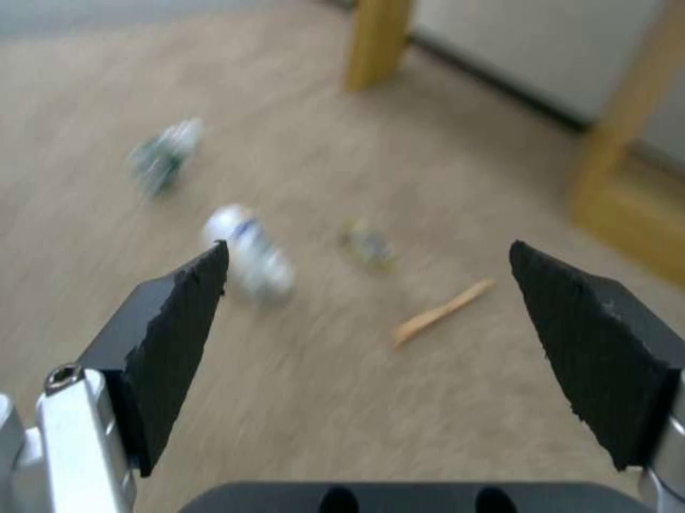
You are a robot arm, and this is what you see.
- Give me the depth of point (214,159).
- 69 cm
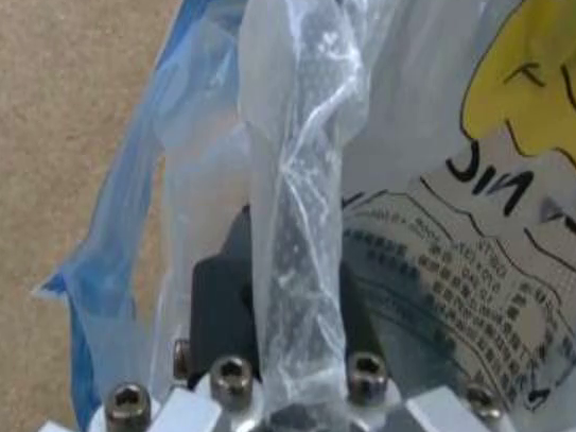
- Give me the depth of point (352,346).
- 11 cm
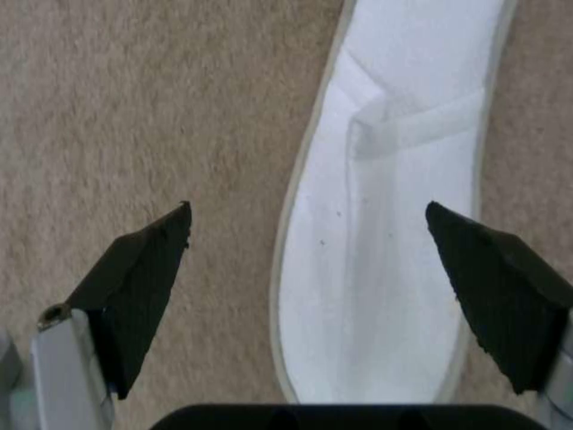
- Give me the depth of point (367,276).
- 16 cm
